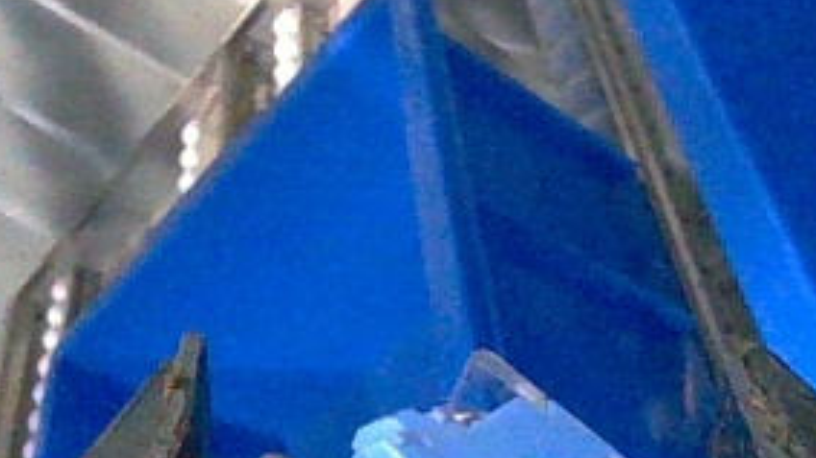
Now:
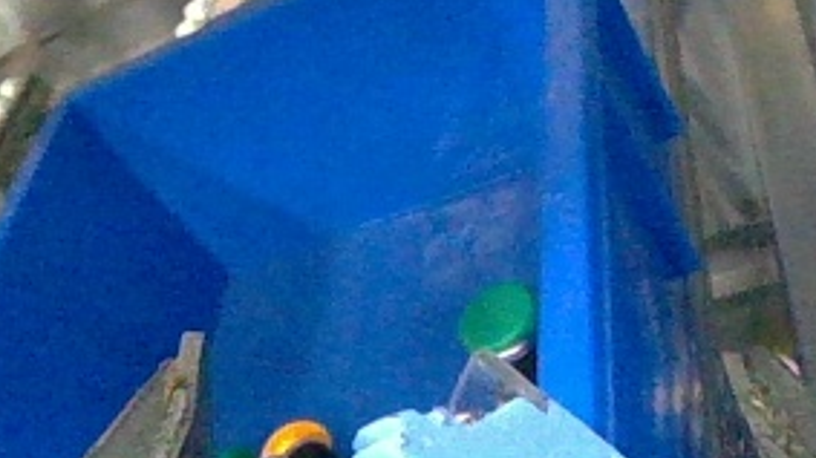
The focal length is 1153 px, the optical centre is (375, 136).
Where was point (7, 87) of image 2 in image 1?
[58, 290]
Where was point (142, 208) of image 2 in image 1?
hidden
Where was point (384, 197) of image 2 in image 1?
[392, 323]
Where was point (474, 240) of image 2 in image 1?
hidden
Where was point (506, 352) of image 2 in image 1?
out of view
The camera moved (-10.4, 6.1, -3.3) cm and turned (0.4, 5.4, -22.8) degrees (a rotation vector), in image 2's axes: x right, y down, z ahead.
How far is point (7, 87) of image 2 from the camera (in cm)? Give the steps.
Match in image 1: (58, 290)
Lens distortion: small
Without the rotation = (58, 290) rotated by (-0.4, -5.4, 22.8) degrees = (-98, 142)
Disparity in x = -98 - 7 = -105 px
Pixels from centre = -98 - 375 = -473 px
Depth = (focal length * move right - pixels from centre * move ahead) / disparity = (1153 * (-10.4) - (-473) * (-3.3)) / (-105) = (-11991.2 - 1560.9) / (-105) = -13552.1 / (-105) = 129.1 cm
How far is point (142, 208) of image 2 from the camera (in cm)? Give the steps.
Match in image 1: hidden, so can't triangulate
Estimated depth: about 72.9 cm
